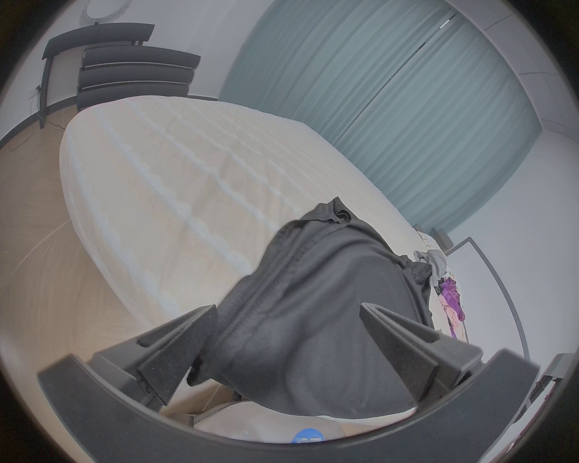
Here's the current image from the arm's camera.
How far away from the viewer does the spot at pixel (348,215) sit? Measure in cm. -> 34.3 cm
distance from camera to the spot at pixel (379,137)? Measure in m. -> 1.237 m
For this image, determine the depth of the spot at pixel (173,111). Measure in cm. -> 24.4 cm
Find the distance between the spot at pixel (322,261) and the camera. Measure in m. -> 0.213 m
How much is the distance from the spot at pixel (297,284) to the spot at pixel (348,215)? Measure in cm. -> 23.4 cm
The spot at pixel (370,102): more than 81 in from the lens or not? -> no
